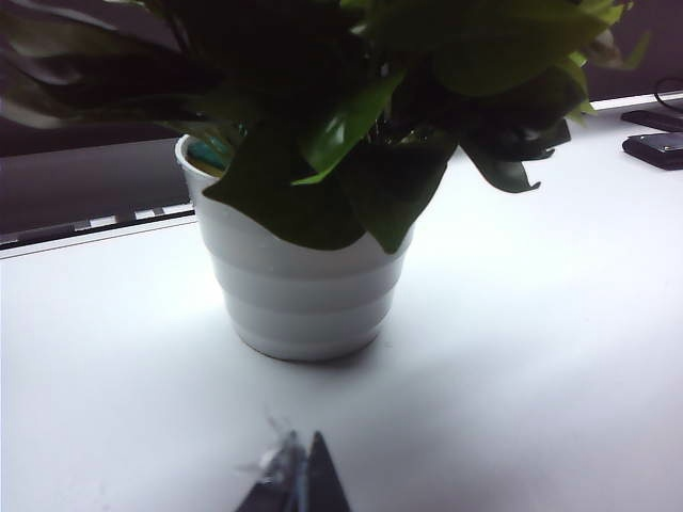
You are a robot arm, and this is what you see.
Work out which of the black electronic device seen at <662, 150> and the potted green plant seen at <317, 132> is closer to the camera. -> The potted green plant.
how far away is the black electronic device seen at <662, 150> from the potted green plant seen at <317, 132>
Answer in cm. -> 70.7 cm.
